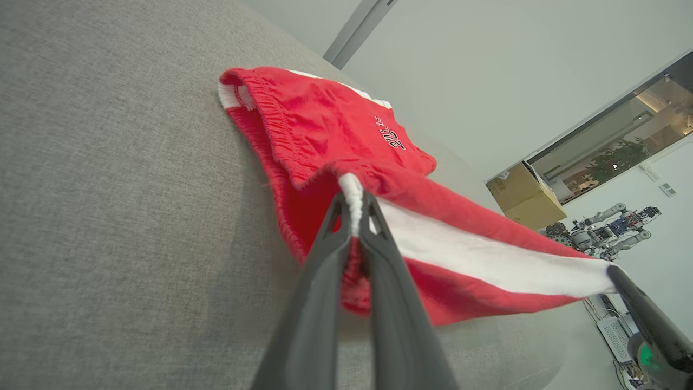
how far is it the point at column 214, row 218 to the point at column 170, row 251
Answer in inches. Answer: Approx. 1.1 in.
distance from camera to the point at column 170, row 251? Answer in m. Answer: Approx. 0.124 m.
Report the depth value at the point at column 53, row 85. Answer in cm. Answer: Approx. 12.3 cm.
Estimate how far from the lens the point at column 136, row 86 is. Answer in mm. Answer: Approx. 152 mm.
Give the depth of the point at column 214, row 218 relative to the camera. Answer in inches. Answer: Approx. 5.7 in.
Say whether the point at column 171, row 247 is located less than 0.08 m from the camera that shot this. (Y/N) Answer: N.
